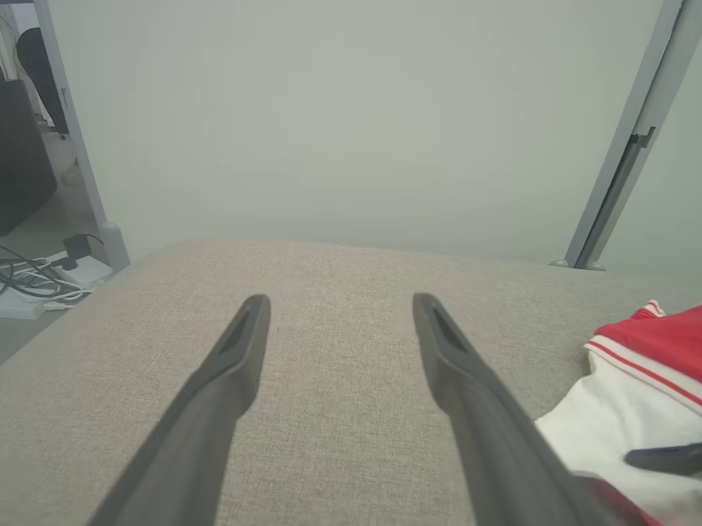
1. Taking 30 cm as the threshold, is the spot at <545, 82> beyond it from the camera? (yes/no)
yes
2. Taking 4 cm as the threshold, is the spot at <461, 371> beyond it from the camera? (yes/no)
yes
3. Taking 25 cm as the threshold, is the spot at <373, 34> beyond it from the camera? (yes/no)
yes
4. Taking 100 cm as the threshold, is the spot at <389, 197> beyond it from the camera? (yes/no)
no
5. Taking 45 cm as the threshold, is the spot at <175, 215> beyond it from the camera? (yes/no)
yes
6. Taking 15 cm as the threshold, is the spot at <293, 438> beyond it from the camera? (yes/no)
yes
